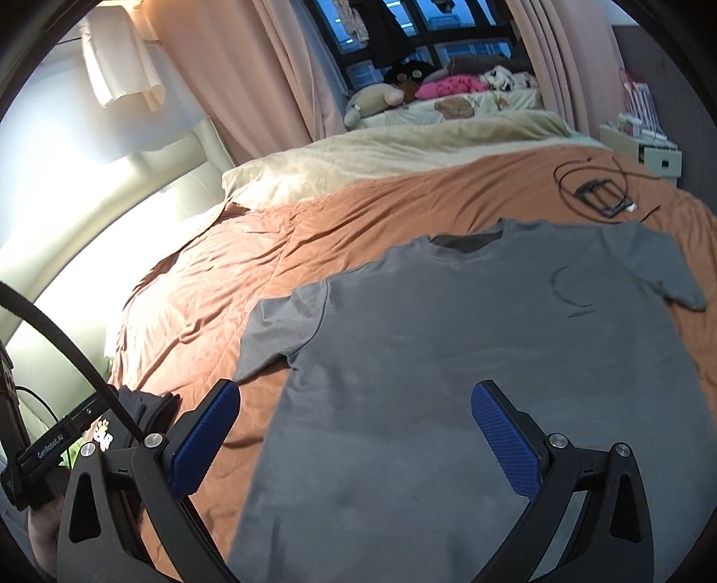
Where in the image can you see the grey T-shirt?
(448, 358)

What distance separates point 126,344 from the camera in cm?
64.6

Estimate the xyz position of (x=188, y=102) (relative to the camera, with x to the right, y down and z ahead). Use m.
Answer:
(-0.940, -1.126, 1.085)

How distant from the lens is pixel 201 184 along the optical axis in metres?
1.178

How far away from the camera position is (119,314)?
671mm

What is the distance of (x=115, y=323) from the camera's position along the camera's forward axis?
2.120ft

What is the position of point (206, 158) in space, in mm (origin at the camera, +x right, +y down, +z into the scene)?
(-797, -766, 1222)

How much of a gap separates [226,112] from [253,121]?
0.625 feet

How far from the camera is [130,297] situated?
726 millimetres

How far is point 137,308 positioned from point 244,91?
1144 millimetres

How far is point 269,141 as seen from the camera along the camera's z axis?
1.259 meters

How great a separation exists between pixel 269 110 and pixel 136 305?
1076 millimetres

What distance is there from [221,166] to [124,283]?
877mm

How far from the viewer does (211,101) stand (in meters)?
1.113

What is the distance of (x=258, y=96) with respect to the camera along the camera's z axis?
1073 mm
